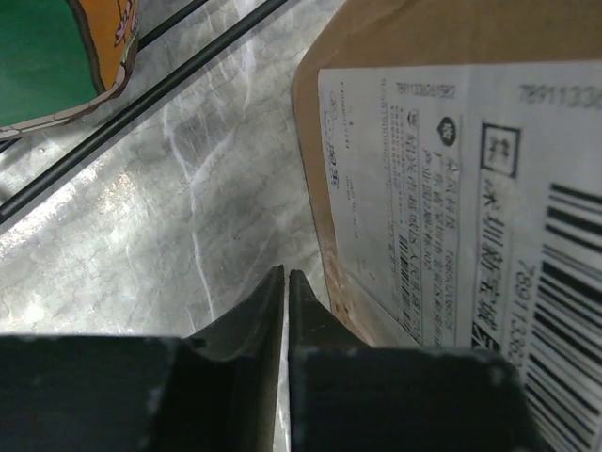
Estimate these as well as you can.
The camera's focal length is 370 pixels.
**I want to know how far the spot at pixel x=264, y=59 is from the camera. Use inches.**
6.4 inches

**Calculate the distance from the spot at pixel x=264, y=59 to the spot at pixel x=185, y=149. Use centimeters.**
5.3 centimeters

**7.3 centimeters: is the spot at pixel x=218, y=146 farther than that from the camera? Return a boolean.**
True

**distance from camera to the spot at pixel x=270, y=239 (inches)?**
7.0 inches

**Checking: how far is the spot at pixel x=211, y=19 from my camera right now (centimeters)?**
15.2 centimeters

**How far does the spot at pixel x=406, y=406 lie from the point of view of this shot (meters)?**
0.030 meters

